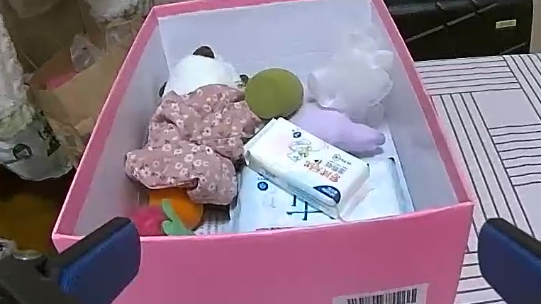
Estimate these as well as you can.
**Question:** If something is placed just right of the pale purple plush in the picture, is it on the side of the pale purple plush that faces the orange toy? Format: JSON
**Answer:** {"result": "no"}

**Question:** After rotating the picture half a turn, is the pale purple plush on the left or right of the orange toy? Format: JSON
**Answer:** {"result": "left"}

